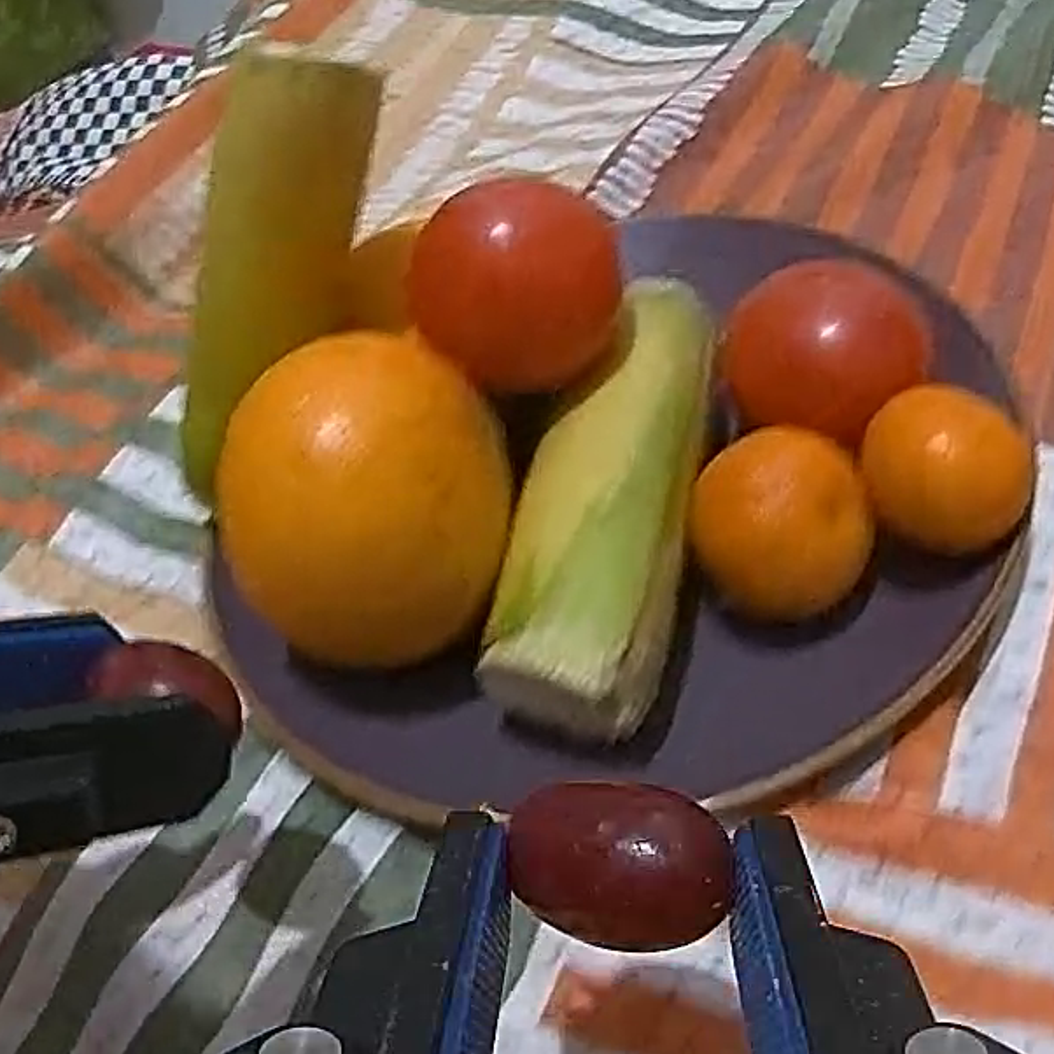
Q: Suppose this photo were printed on window glass so it reads correctly from indoors. Seen from outdoors, is the small orange at pixel (x=779, y=524) to the left or right of the big orange at pixel (x=361, y=492)?
A: Left
Q: Suppose a robot drags the plate at pixel (x=760, y=713) a little to the right. Relative to the image, is that away from the centre or toward the centre?
A: Away from the centre
Q: With y measured downward from the top of the image, whose center has the lower y number, the tomato at pixel (x=517, y=263) or the small orange at pixel (x=779, y=524)?
A: The tomato
Q: If a flashlight at the small orange at pixel (x=779, y=524) were aimed straight at the big orange at pixel (x=361, y=492), which way across the photo would its beam point, left or right?
A: Left
